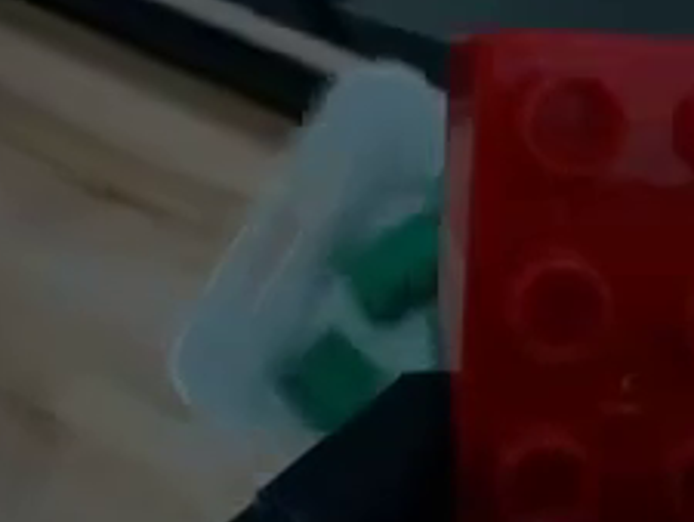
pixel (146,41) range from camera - 47.5 centimetres
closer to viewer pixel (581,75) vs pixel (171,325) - Pixel (581,75)
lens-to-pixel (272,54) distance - 45.5 centimetres
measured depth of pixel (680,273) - 8.8 centimetres
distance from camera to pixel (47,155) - 46.8 centimetres
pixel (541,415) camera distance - 9.2 centimetres
